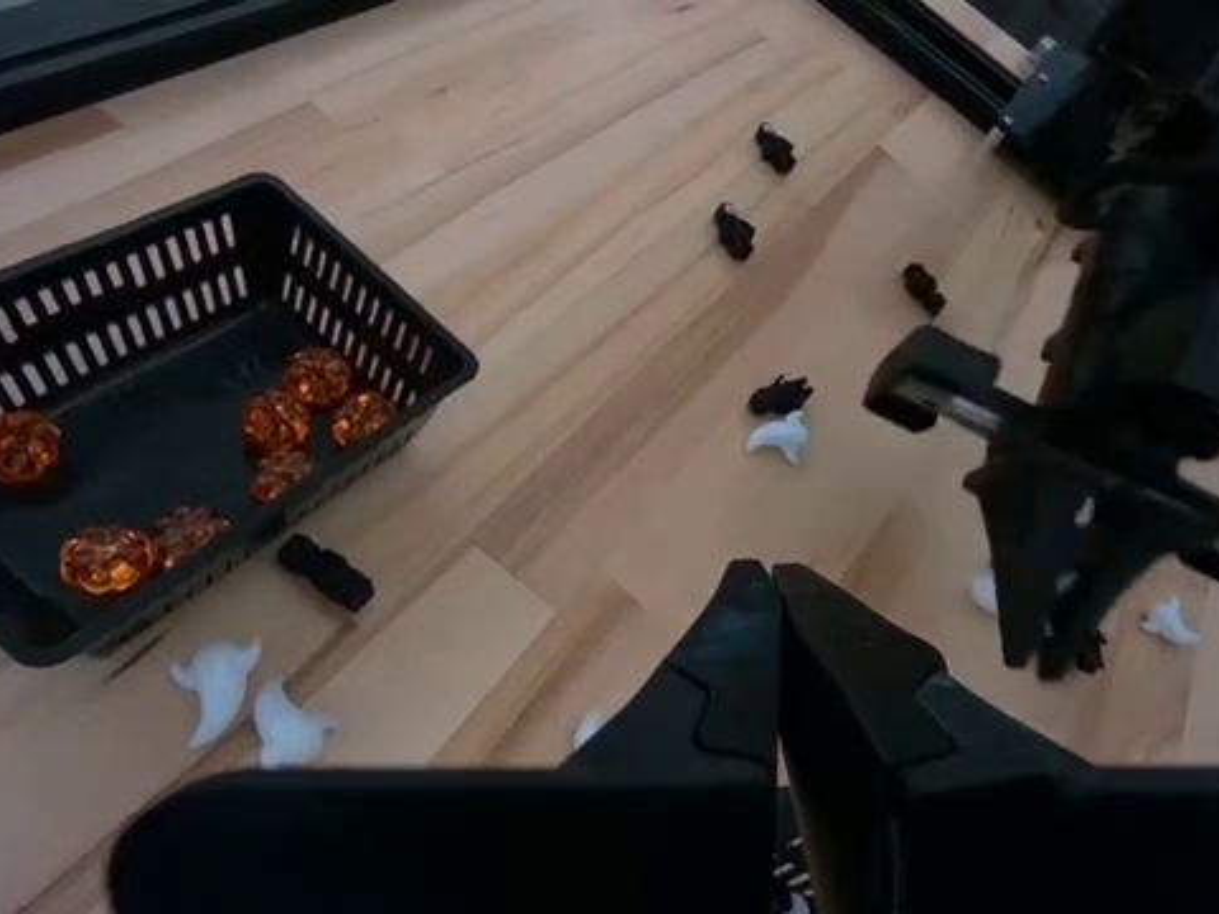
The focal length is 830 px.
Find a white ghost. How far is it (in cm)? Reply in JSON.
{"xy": [219, 663], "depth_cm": 25.6}
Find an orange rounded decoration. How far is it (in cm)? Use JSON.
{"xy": [107, 557], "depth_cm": 25.6}
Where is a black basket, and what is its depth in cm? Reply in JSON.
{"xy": [125, 333], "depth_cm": 28.7}
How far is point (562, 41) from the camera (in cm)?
49.7
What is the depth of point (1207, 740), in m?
0.412
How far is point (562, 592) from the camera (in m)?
0.320
